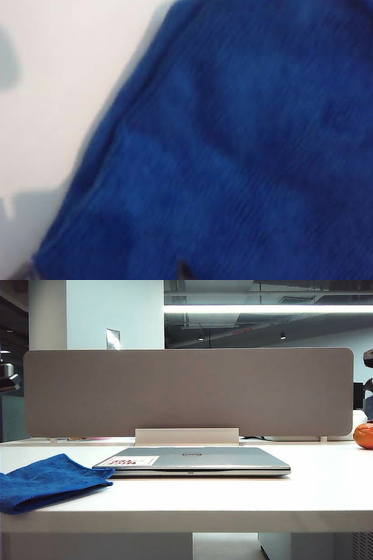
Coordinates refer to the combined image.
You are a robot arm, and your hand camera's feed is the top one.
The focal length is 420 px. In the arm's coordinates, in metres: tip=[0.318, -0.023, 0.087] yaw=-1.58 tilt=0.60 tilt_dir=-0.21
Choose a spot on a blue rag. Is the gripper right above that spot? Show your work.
Blue rag: at (268, 164)
Going straight down, the gripper lands at: (99, 236)
Gap right in the image ~ 0.061 m
Gap up in the image ~ 0.024 m
Image right, in the arm's axes = (cos(yaw), sin(yaw)) = (cos(-1.58), sin(-1.58)) = (-0.009, -1.000)
Image up, in the arm's axes = (-sin(yaw), cos(yaw)) = (1.000, -0.009)
Move = gap right * image right + gap up * image up = 0.061 * (-0.009, -1.000) + 0.024 * (1.000, -0.009) = (0.023, -0.061) m
Goal = tip + move = (0.318, -0.023) + (0.023, -0.061) = (0.341, -0.084) m
Length of the move = sqrt(0.023**2 + (-0.061)**2) = 0.065 m
Lined up (within 0.02 m)? 0.065 >= 0.02, so no
